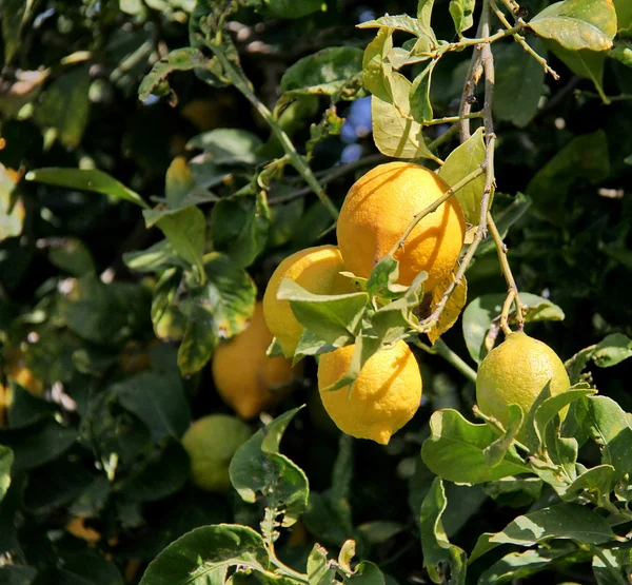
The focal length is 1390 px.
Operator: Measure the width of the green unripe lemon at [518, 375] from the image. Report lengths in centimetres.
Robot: Looks like 5.3 centimetres.
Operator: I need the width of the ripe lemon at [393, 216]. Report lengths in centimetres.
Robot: It's about 6.7 centimetres across.
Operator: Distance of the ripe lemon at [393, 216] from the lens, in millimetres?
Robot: The camera is 732 millimetres from the ripe lemon at [393, 216].
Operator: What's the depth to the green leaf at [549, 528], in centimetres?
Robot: That's 77.2 centimetres.
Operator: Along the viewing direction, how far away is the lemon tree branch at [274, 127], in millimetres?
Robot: 968 millimetres, roughly.
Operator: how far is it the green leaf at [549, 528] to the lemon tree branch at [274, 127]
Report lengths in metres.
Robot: I'd say 0.353 metres.
